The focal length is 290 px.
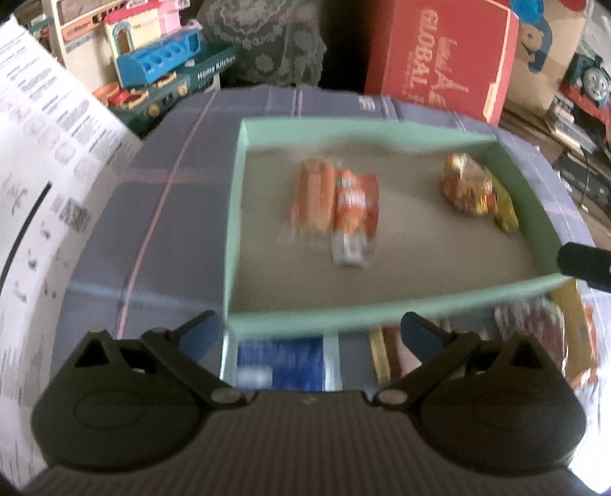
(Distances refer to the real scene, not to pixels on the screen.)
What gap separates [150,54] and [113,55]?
10.6cm

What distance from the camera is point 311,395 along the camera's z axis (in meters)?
0.060

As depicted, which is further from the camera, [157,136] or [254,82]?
[254,82]

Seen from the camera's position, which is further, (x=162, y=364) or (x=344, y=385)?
(x=344, y=385)

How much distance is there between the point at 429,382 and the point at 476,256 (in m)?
0.282

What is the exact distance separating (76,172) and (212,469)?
0.485 m

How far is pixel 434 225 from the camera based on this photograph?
31.1 cm

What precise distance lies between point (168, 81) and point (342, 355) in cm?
74.5

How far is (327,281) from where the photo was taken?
0.264 meters

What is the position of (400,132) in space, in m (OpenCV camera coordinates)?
(0.122, -0.149, 0.342)

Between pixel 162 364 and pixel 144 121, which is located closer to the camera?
pixel 162 364

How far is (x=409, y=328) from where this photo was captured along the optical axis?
12.0 centimetres

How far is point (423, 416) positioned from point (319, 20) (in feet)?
3.072

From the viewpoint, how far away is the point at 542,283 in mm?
220

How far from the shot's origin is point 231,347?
216 millimetres

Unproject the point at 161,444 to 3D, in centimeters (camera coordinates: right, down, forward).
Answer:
(-2.9, 3.9, 4.0)

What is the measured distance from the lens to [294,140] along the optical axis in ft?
1.118

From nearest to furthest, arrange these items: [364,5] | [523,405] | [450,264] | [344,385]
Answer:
[523,405]
[344,385]
[450,264]
[364,5]

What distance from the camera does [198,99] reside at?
1.489ft

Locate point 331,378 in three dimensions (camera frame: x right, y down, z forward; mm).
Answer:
(19, 110, 215)

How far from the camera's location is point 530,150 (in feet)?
1.552

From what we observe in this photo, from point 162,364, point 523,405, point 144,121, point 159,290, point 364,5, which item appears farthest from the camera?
point 364,5

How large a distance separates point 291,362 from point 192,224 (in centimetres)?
18.2
